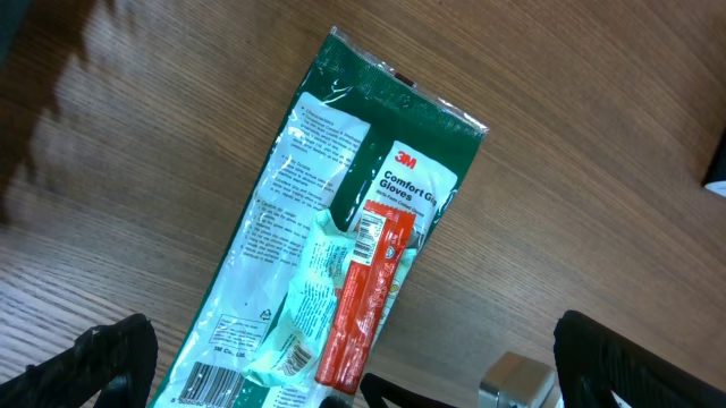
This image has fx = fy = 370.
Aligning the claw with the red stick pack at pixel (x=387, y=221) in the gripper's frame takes 0.014 metres to the right and 0.037 metres down.
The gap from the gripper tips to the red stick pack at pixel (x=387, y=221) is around 0.134 metres.
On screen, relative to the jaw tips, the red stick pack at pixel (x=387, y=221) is higher.
